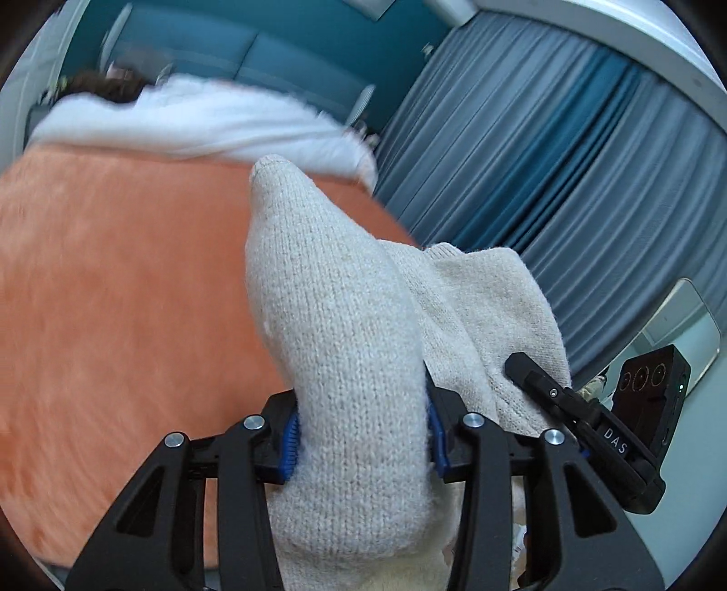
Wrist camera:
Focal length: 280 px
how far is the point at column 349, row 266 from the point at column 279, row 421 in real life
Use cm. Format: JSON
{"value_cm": 6.4}
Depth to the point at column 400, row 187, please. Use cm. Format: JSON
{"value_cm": 197.7}
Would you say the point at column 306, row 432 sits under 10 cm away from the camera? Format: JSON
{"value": true}
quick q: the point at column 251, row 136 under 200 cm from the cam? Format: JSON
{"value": true}
